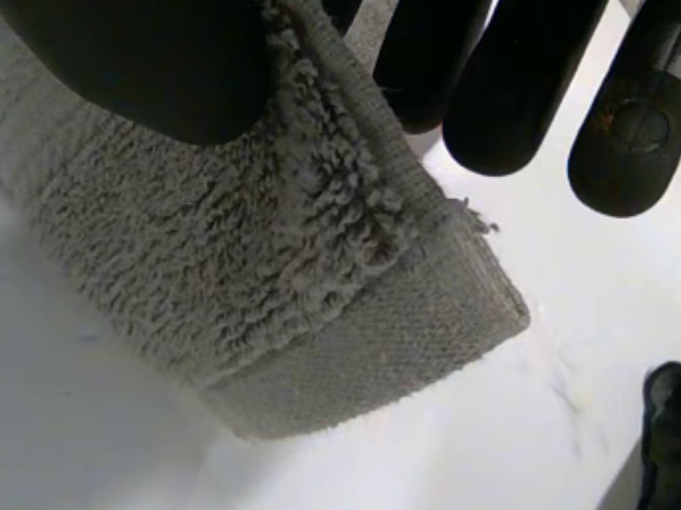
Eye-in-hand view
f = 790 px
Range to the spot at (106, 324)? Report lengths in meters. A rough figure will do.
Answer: Roughly 0.21 m from the viewpoint.
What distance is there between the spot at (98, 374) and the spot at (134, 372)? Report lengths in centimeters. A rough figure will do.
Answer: 1 cm or so.
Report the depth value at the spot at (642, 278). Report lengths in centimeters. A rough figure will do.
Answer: I'd estimate 41 cm.
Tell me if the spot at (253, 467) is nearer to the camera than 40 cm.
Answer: yes
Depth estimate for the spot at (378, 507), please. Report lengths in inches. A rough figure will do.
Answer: Around 9 in.
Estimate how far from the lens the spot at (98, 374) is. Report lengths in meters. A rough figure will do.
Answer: I'd estimate 0.20 m.
